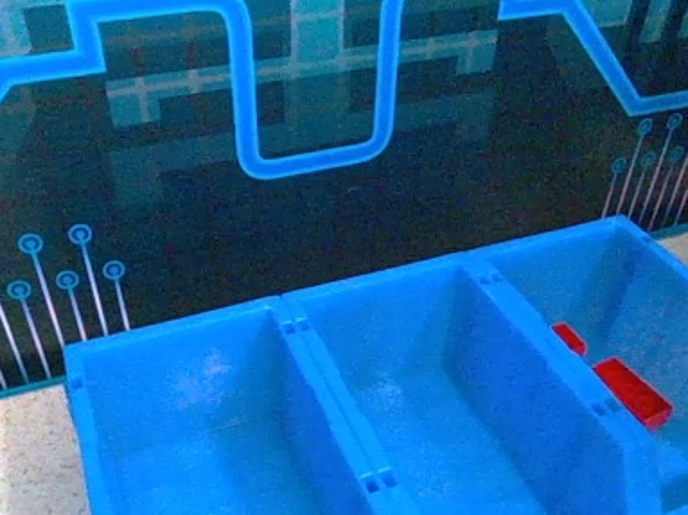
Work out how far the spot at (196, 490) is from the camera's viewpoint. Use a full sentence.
The spot at (196, 490) lies at roughly 491 mm from the camera.
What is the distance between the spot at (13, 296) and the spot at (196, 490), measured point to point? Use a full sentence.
The distance of the spot at (13, 296) from the spot at (196, 490) is about 213 mm.
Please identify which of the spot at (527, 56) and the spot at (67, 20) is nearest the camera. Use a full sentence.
Of the spot at (527, 56) and the spot at (67, 20), the one in front from the camera's view is the spot at (67, 20).
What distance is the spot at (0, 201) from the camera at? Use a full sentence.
From the viewpoint of this photo, the spot at (0, 201) is 497 mm away.
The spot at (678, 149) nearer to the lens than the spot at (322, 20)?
no
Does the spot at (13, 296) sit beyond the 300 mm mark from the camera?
yes
